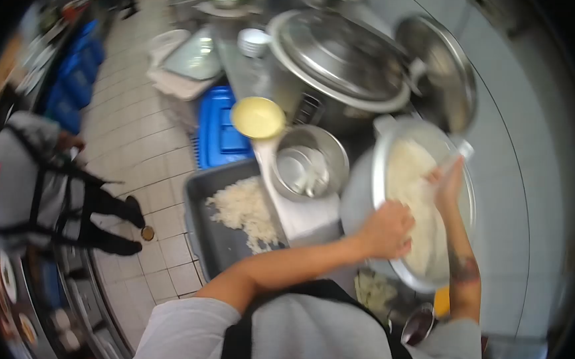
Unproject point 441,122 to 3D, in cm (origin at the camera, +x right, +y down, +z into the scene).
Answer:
(47.6, -18.5, 48.4)

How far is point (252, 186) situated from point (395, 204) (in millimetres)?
554

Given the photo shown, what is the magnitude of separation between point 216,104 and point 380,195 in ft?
2.852

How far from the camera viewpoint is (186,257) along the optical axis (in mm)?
1194

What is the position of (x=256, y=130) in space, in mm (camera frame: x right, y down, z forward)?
(-91, -145, 581)

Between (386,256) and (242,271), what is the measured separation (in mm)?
248

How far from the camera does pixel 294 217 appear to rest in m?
0.579

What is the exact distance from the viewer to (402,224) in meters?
0.317

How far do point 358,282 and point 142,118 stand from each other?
6.652 ft

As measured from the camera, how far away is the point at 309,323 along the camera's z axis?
197 mm

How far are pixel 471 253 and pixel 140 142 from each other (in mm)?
2092

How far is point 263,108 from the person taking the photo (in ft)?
1.929

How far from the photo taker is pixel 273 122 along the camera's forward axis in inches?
23.47

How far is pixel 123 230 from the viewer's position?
1.102 m

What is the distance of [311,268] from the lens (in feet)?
0.994

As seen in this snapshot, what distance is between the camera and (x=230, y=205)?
2.516 feet

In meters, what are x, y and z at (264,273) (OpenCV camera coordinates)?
(-0.032, 0.135, 0.272)

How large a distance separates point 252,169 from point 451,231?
67.2cm
